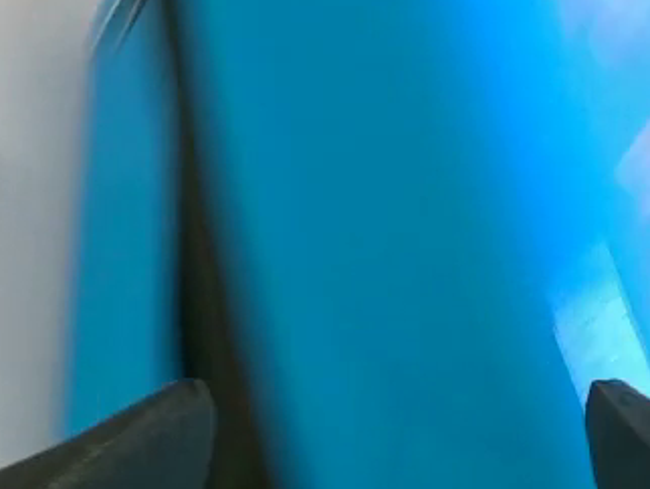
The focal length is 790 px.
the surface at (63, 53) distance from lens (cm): 36.7
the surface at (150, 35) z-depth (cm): 25.1
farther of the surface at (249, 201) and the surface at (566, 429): surface at (249, 201)
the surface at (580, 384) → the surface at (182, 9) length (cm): 15.3
